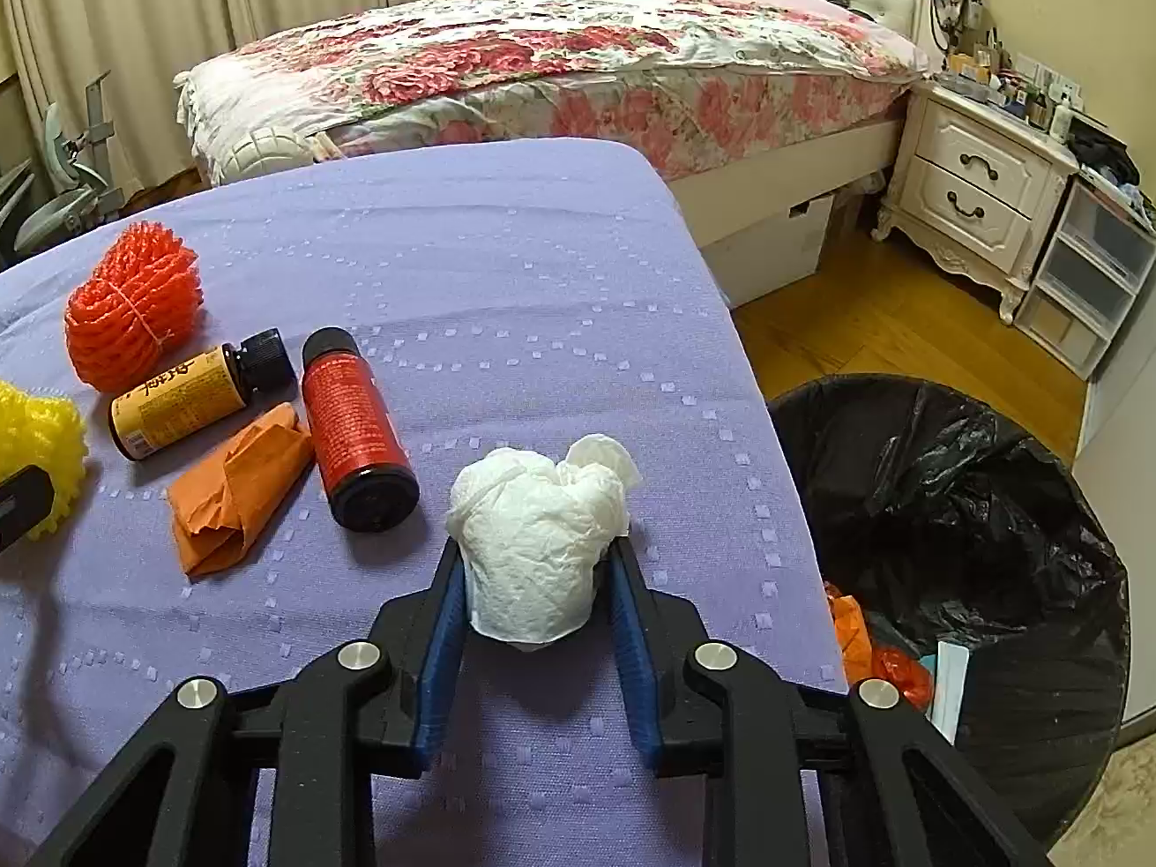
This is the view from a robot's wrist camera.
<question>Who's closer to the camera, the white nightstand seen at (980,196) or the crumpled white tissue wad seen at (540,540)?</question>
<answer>crumpled white tissue wad</answer>
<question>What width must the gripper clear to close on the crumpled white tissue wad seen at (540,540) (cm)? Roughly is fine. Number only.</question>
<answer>4</answer>
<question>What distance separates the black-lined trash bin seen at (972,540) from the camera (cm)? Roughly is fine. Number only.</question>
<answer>24</answer>
